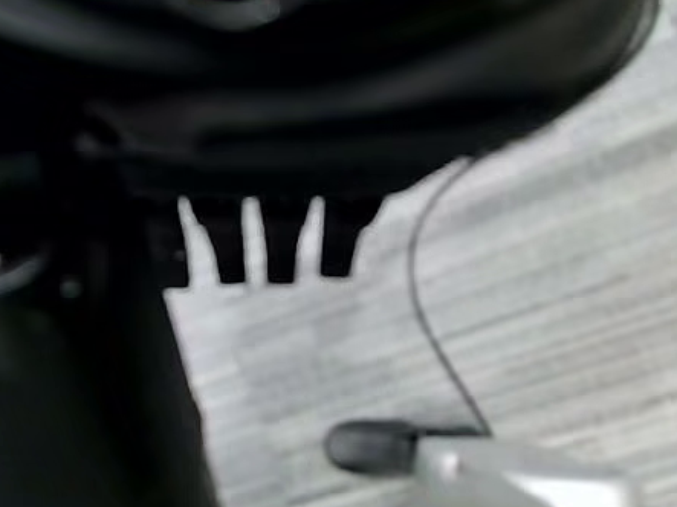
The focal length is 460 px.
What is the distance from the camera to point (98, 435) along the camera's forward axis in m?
0.054

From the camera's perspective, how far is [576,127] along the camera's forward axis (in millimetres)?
644

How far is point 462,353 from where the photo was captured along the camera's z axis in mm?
606

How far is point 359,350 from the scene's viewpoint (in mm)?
607

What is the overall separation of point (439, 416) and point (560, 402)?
0.145m

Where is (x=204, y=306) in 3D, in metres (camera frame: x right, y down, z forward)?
(-0.193, 0.076, 0.638)

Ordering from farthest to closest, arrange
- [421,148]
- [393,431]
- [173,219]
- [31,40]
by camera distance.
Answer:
1. [393,431]
2. [173,219]
3. [421,148]
4. [31,40]

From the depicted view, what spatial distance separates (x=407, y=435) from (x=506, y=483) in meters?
0.206

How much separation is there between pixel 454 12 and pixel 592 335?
2.088ft

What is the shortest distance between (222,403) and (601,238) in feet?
1.749

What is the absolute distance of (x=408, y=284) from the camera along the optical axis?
0.617m

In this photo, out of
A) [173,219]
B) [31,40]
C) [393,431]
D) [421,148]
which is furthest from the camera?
[393,431]

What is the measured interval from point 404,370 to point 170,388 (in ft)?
1.840

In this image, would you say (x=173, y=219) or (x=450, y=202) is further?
(x=450, y=202)

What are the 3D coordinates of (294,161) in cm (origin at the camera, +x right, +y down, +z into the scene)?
(-0.6, -1.3, 6.6)

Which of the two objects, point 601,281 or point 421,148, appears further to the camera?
point 601,281

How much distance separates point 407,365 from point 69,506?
0.568 metres

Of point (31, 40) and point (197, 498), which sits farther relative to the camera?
point (197, 498)

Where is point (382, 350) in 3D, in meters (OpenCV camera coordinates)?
(0.056, 0.127, 0.604)

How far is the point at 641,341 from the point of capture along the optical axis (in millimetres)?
601

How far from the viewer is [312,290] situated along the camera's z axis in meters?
0.624

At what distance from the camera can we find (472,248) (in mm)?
626

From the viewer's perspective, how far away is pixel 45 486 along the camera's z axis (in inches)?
2.13
